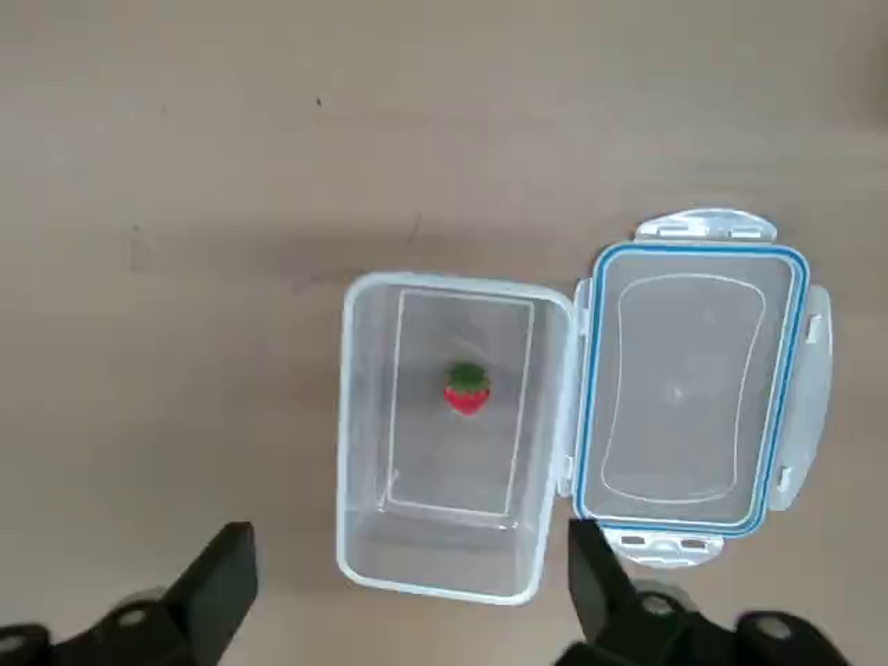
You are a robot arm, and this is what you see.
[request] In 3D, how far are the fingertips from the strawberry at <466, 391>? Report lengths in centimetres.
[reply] Roughly 19.4 centimetres
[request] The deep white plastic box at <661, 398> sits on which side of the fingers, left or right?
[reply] Right
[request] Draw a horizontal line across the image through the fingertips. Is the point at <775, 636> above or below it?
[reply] Below
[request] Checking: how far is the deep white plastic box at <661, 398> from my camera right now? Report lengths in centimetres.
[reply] Roughly 35.8 centimetres
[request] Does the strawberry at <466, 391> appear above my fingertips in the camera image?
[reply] Yes
